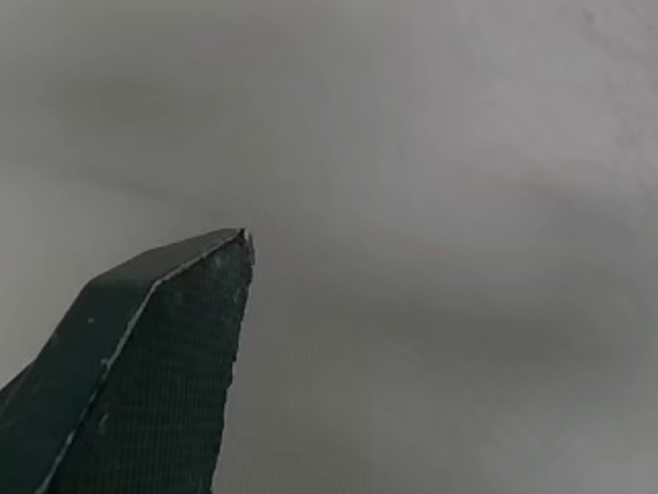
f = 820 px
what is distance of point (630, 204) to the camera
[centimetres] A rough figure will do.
I'd estimate 13 cm.
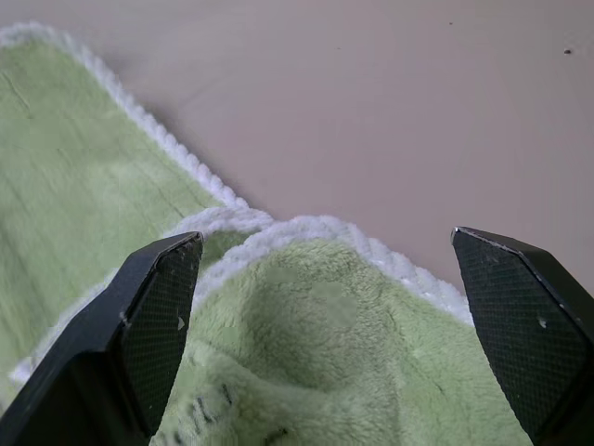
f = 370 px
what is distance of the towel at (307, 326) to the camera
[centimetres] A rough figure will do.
I'd estimate 11 cm.
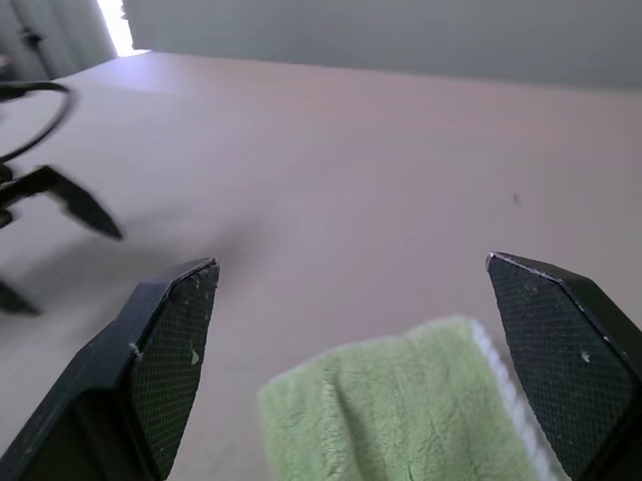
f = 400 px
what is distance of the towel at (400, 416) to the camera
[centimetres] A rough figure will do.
I'd estimate 19 cm.
